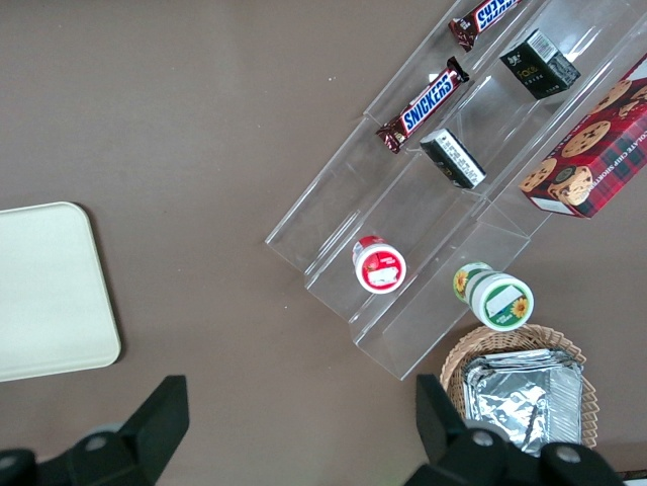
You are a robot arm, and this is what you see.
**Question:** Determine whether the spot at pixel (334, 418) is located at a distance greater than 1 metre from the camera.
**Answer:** No.

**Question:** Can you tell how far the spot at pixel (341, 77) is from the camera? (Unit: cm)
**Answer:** 57.2 centimetres.

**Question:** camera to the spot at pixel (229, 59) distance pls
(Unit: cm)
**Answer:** 56.0 centimetres.

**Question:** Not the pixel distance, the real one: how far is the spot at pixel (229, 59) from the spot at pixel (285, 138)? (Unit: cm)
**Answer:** 12.9 centimetres.

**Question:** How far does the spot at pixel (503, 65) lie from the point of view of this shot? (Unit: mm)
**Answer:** 520 millimetres.

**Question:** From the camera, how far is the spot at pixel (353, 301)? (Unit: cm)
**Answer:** 60.4 centimetres.

